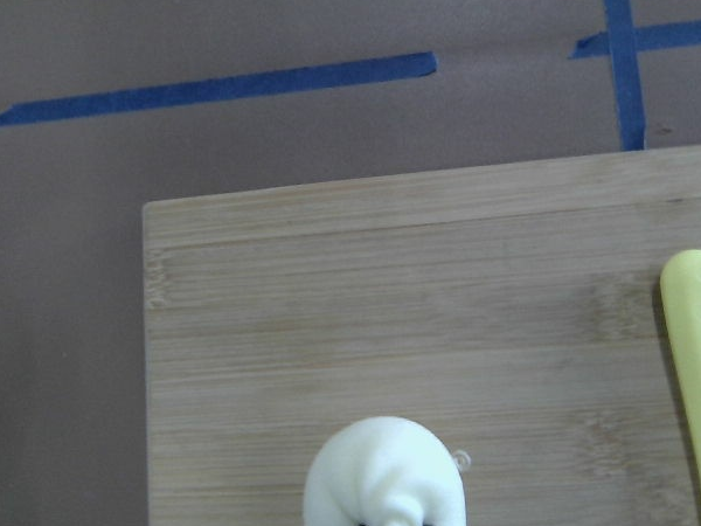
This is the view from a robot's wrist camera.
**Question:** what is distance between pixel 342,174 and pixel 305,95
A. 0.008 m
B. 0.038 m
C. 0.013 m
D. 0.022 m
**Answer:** B

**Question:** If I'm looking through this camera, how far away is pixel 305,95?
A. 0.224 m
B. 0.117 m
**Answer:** A

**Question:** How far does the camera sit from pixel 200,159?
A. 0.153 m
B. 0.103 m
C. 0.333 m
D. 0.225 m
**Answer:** D

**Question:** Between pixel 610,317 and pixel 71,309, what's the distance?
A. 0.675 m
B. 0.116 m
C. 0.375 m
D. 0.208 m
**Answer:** D

